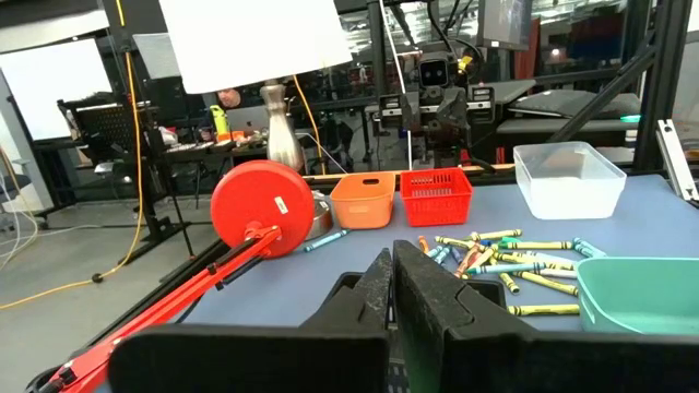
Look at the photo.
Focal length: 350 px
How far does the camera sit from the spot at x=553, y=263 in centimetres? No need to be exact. It's roughly 42 cm from the lens.
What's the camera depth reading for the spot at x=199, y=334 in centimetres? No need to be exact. I'd say 4 cm.
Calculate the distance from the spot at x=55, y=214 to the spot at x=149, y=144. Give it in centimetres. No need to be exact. 268 cm or so.
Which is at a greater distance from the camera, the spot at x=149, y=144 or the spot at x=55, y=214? It would be the spot at x=55, y=214.
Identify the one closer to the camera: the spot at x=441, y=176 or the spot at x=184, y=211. The spot at x=441, y=176 is nearer.
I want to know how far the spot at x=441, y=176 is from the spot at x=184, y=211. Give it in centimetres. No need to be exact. That's roughly 333 cm.
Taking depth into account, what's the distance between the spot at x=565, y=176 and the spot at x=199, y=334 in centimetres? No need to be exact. approx 77 cm
